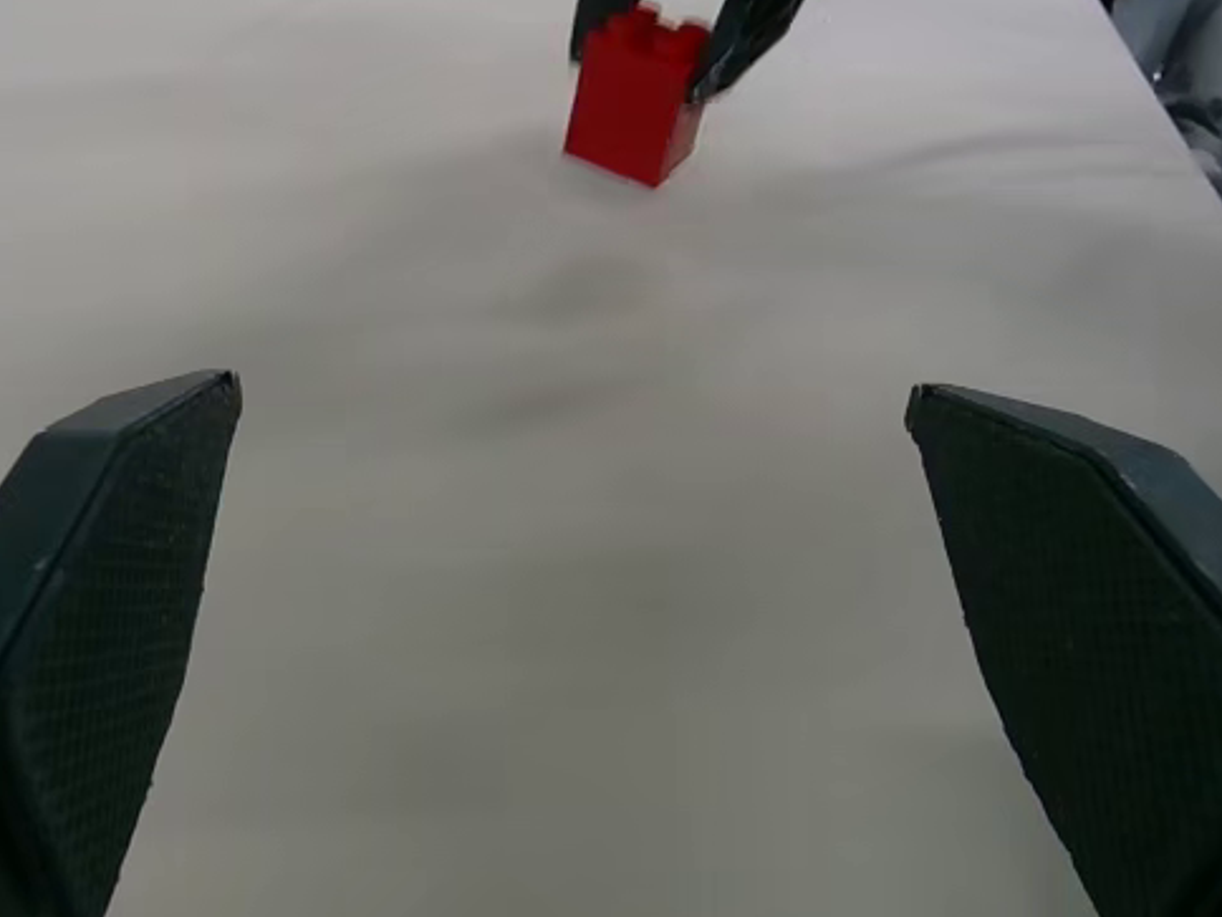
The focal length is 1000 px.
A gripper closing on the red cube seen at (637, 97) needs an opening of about 4.3 cm.
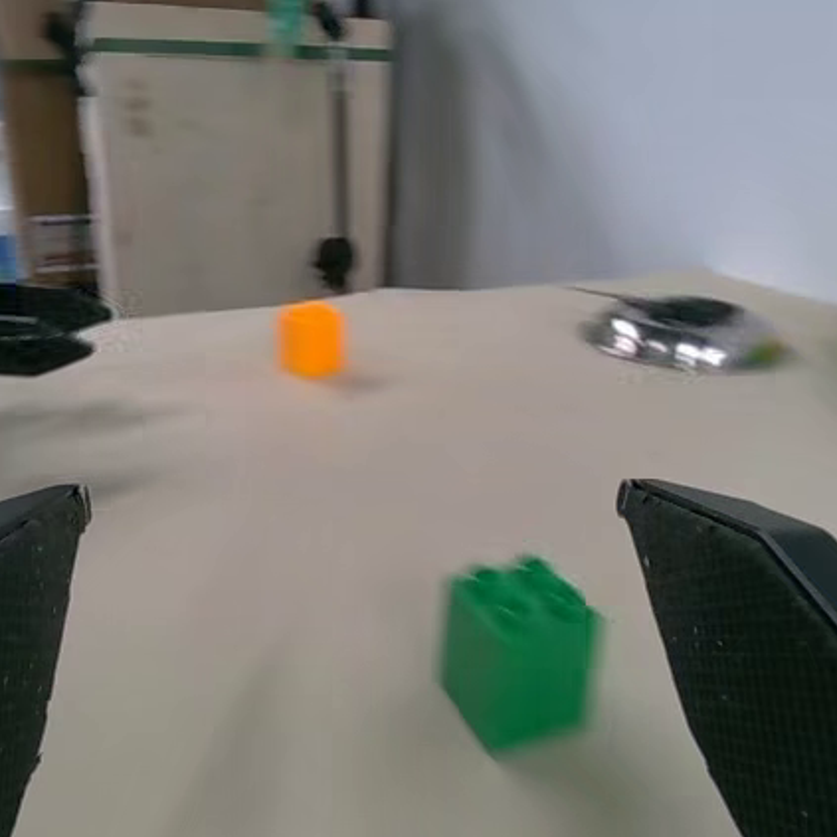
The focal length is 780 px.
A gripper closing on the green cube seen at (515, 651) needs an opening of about 4.7 cm.
